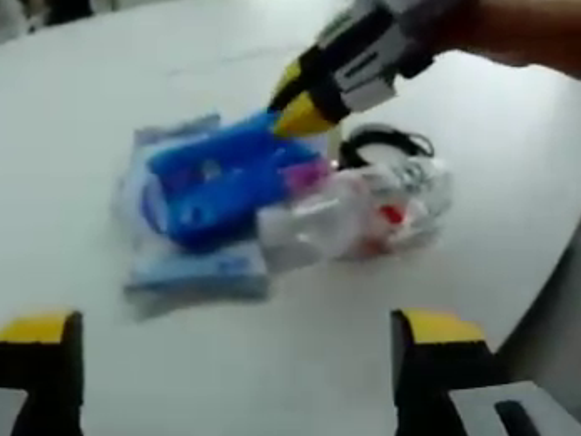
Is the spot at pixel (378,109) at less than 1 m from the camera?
Yes

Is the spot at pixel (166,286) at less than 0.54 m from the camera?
Yes

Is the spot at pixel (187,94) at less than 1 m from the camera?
Yes

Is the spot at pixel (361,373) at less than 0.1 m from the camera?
No

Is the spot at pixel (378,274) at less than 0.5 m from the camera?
Yes

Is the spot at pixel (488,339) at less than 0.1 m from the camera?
No

